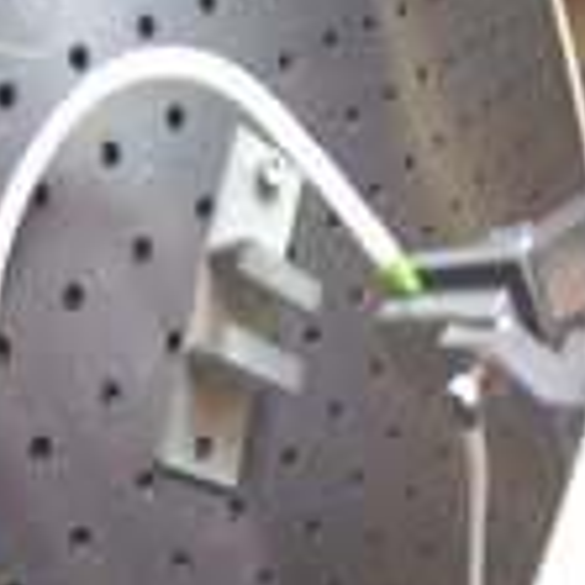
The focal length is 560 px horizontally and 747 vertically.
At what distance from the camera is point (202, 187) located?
176 millimetres

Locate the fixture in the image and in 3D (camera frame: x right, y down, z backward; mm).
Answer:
[239,303], at (-17, 3, -180)

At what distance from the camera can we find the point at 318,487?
0.202 metres

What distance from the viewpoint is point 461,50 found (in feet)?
0.851

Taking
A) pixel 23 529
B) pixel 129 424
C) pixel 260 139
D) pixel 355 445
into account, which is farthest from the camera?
pixel 355 445

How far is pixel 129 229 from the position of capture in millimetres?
161

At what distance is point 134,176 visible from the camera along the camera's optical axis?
162mm

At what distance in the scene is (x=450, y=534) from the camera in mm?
250

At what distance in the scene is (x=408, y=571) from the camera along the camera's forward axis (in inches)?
9.11

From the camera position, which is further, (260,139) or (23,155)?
(260,139)

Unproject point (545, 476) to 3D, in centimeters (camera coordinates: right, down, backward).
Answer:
(15.4, 8.3, -30.7)

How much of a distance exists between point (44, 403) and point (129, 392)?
0.026 m

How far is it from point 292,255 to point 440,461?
106mm

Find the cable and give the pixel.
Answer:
(86,92)

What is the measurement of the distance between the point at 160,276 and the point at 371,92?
4.26 inches

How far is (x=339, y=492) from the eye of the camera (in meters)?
0.208

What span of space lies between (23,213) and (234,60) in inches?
3.20

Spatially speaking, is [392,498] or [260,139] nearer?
[260,139]

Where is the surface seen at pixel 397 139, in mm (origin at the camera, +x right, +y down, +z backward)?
(45, -49, -230)
